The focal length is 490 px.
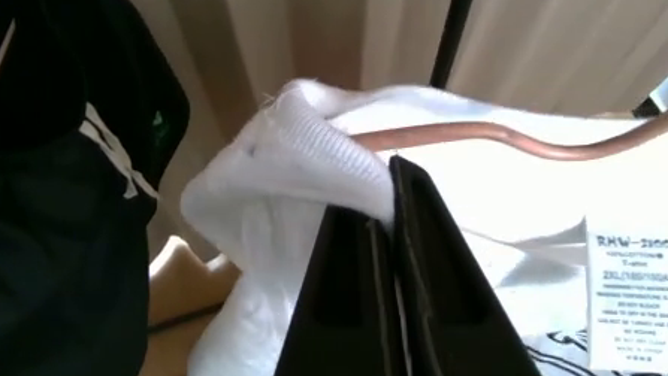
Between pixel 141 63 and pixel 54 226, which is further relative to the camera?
pixel 141 63

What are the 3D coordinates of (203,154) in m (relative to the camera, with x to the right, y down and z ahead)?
(-0.263, -0.069, 0.988)

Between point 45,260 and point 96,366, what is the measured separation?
0.147m

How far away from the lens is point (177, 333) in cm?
127.3

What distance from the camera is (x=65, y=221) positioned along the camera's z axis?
414 millimetres

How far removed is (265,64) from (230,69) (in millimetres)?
55

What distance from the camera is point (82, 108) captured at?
14.77 inches

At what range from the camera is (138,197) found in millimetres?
526

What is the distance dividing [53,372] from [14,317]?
8.2 cm

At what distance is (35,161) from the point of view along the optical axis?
0.355m

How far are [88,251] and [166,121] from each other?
31.0 cm

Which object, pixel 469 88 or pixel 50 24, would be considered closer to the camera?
pixel 50 24

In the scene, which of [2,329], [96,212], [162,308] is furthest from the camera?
[162,308]

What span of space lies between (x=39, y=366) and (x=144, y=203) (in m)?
0.203

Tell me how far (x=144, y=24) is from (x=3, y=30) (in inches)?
8.86

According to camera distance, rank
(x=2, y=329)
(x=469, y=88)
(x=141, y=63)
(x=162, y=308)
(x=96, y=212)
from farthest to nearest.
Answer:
(x=162, y=308)
(x=469, y=88)
(x=141, y=63)
(x=96, y=212)
(x=2, y=329)

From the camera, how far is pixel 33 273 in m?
0.372

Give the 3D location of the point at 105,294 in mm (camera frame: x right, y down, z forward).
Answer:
(-229, 107, 485)

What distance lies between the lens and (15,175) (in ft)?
1.145

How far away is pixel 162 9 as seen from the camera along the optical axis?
65.6 centimetres

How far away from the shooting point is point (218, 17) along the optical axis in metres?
0.678

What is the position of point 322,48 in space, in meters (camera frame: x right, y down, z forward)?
(-0.019, -0.225, 0.785)

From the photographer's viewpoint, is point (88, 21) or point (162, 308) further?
point (162, 308)
